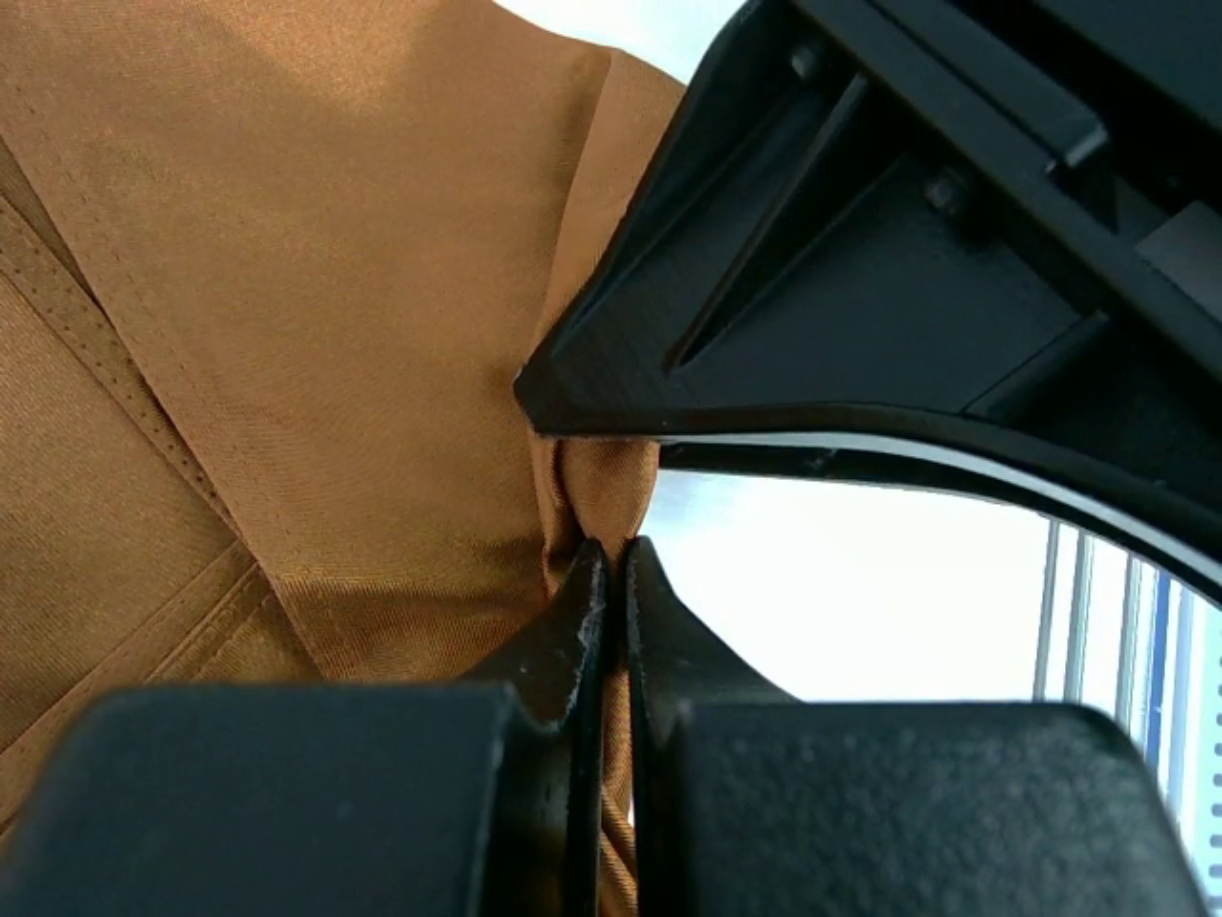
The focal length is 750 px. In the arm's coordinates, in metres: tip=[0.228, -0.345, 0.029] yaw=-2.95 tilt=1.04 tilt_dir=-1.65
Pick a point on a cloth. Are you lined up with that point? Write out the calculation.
Cloth: at (298, 228)
Going straight down, the gripper lands at: (570, 553)
Error right in the picture ≈ -0.060 m
Error up in the picture ≈ 0.065 m
Picture right, in the arm's axes = (cos(yaw), sin(yaw)) = (cos(-2.95), sin(-2.95)) = (-0.982, -0.190)
Picture up, in the arm's axes = (-sin(yaw), cos(yaw)) = (0.190, -0.982)
Move = error right × picture right + error up × picture up = -0.060 × (-0.982, -0.190) + 0.065 × (0.190, -0.982) = (0.071, -0.052) m
Goal = tip + move = (0.228, -0.345) + (0.071, -0.052) = (0.299, -0.397) m
Length of the move = √(0.071² + (-0.052)²) = 0.088 m
Lined up (within 0.02 m)? 0.088 ≥ 0.02, so no
